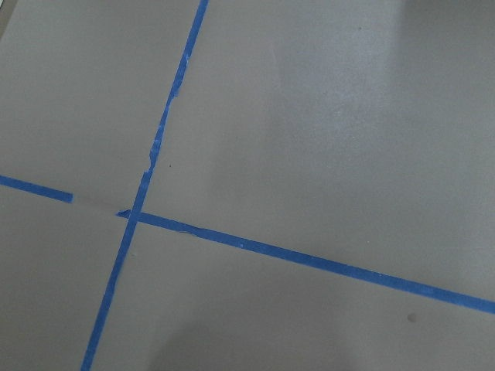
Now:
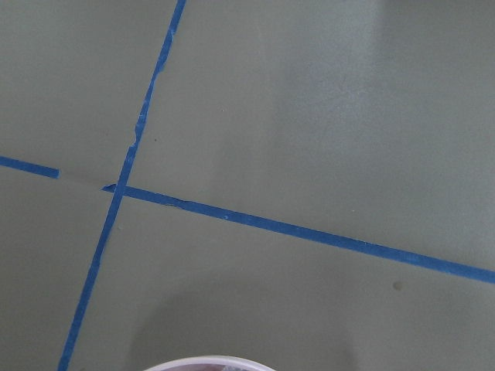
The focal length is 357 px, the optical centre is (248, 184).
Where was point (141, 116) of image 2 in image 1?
[156, 141]
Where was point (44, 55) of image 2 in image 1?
[57, 77]
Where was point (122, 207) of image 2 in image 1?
[137, 233]
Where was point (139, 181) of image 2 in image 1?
[154, 207]
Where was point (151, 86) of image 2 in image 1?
[165, 111]
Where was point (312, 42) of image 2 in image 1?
[326, 70]
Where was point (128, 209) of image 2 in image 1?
[143, 235]
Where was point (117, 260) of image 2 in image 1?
[132, 286]
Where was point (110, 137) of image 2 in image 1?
[124, 162]
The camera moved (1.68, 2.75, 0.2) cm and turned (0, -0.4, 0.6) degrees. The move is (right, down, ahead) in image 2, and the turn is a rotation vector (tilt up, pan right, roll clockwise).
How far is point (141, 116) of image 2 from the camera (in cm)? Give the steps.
In image 1: (156, 141)
Lens distortion: small
With the camera's turn undone = (156, 141) rotated by (0, 0.4, -0.6) degrees = (158, 142)
Shift in y = 142 - 116 = 26 px
Pixels from centre = 142 - 184 = -42 px
Depth = (focal length * move down - pixels from centre * move ahead) / shift = (357 * 2.75 - (-42) * 0.2) / 26 = (981.75 - (-8.4)) / 26 = 990.15 / 26 = 38.1 cm
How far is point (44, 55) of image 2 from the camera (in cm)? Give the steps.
In image 1: (57, 77)
Lens distortion: small
With the camera's turn undone = (57, 77) rotated by (0, 0.4, -0.6) degrees = (59, 79)
Shift in y = 79 - 55 = 24 px
Pixels from centre = 79 - 184 = -105 px
Depth = (focal length * move down - pixels from centre * move ahead) / shift = (357 * 2.75 - (-105) * 0.2) / 24 = (981.75 - (-21)) / 24 = 1002.75 / 24 = 41.8 cm
